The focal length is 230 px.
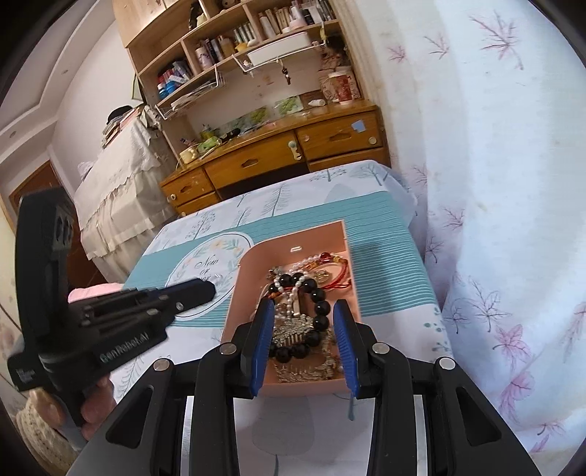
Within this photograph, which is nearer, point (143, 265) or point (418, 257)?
point (418, 257)

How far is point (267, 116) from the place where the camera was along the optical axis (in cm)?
125.4

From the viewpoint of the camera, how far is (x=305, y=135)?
0.83 m

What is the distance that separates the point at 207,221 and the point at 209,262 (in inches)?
7.32

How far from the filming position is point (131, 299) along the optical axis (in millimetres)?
145

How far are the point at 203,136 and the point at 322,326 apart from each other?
1567mm

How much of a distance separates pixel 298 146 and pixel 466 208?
773 mm

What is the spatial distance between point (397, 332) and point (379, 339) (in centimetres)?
1.9

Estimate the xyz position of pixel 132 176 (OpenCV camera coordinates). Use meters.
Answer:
(-1.055, -0.469, 1.031)

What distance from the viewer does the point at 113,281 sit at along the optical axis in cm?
168.3

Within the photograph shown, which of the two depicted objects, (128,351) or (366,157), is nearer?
(128,351)

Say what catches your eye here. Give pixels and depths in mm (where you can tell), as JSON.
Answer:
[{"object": "tray", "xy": [311, 238], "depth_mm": 272}, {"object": "silver comb", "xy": [293, 331], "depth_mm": 198}, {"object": "black bead bracelet", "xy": [318, 307]}]

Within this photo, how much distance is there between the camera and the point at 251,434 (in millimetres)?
151

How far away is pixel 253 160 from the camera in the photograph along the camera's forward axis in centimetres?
93.4

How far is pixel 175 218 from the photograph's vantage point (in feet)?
4.14

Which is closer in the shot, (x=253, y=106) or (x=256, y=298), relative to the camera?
(x=256, y=298)

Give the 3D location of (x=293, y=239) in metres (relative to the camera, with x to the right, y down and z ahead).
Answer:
(-0.012, -0.016, 0.273)

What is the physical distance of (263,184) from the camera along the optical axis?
1017 mm
